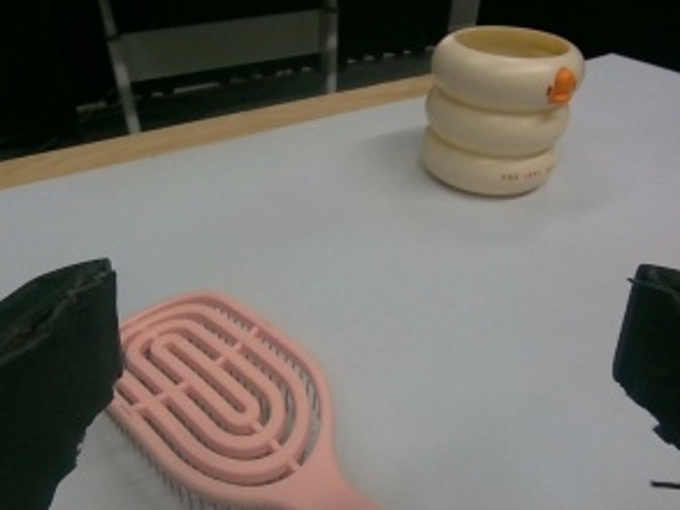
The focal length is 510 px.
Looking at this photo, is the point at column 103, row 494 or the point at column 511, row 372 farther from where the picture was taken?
The point at column 511, row 372.
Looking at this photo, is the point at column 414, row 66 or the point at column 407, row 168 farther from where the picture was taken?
The point at column 414, row 66.
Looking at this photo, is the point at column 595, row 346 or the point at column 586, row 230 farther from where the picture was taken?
The point at column 586, row 230.
